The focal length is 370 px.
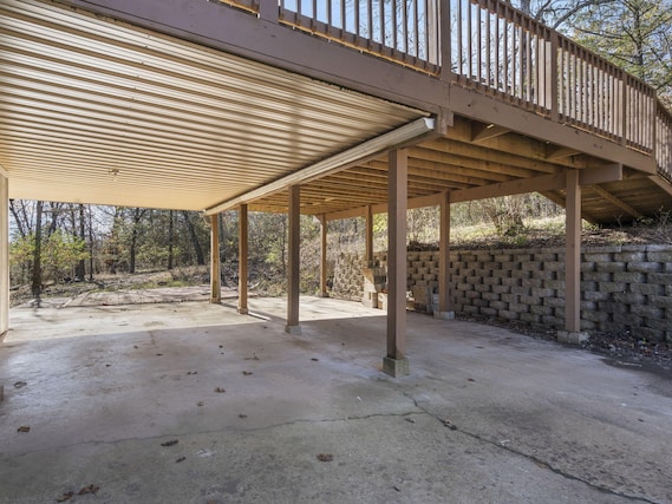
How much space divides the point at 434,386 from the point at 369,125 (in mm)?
2669

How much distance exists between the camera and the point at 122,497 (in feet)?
6.11

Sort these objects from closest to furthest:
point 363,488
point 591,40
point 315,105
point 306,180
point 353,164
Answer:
point 363,488, point 315,105, point 353,164, point 306,180, point 591,40

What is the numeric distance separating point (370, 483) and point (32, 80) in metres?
3.55

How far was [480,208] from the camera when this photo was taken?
39.2ft

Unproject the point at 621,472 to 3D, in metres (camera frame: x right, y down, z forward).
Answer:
(1.66, 1.28, 2.23)

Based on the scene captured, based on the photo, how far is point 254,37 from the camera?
244 centimetres

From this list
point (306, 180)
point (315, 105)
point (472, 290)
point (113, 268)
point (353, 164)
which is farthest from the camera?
point (113, 268)

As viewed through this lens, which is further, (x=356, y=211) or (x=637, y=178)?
(x=356, y=211)

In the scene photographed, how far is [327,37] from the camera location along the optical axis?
2855mm

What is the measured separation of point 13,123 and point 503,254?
740 centimetres

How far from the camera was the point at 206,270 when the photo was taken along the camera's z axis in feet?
52.5

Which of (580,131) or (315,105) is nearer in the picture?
(315,105)

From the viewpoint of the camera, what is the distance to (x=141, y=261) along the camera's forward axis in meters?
18.3

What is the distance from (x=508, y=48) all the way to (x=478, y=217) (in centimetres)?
832

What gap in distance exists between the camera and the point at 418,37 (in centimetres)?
341

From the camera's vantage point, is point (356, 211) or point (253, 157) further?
point (356, 211)

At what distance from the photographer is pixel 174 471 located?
6.92 ft

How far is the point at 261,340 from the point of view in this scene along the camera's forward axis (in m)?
5.58

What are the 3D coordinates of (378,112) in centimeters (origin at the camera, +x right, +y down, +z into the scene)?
(39, -130, 347)

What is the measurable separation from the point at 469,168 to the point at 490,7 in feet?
7.84

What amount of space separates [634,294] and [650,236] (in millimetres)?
1403

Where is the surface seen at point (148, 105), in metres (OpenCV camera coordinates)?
(-1.62, -1.26, 3.12)
